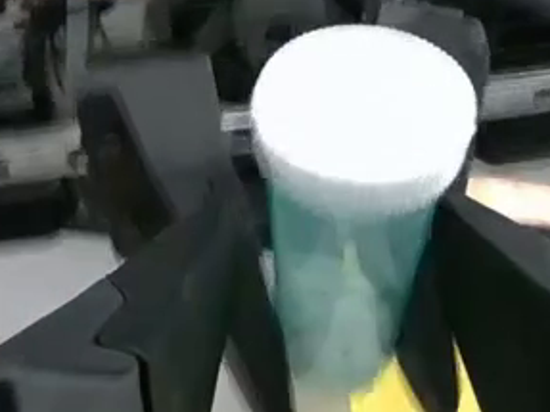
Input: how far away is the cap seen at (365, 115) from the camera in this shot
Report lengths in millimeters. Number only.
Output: 73
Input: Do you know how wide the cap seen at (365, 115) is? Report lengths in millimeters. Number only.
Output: 26
